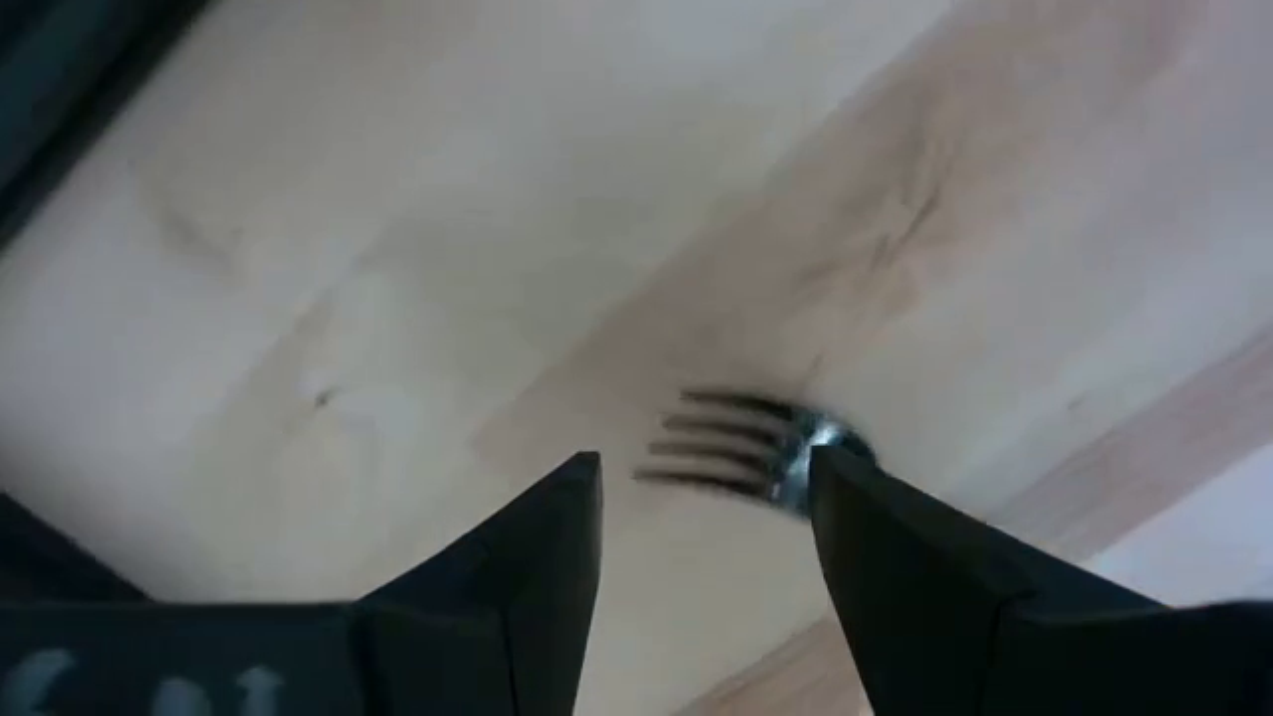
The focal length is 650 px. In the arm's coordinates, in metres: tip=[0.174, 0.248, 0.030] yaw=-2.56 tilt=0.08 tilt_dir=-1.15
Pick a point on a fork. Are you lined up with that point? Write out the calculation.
Fork: pixel (748, 434)
Spot straight below the gripper: (685, 402)
Gap right in the picture ≈ 0.015 m
Gap up in the picture ≈ -0.009 m
Picture right, in the arm's axes = (cos(yaw), sin(yaw)) = (cos(-2.56), sin(-2.56)) = (-0.836, -0.549)
Picture up, in the arm's axes = (-sin(yaw), cos(yaw)) = (0.549, -0.836)
Move = gap right × picture right + gap up × picture up = 0.015 × (-0.836, -0.549) + (-0.009) × (0.549, -0.836) = (-0.017, -0.001) m
Target = tip + move = (0.174, 0.248) + (-0.017, -0.001) = (0.157, 0.247) m
Length of the move = √((-0.017)² + (-0.001)²) = 0.017 m
Lined up (within 0.02 m)? 0.017 < 0.02, so yes
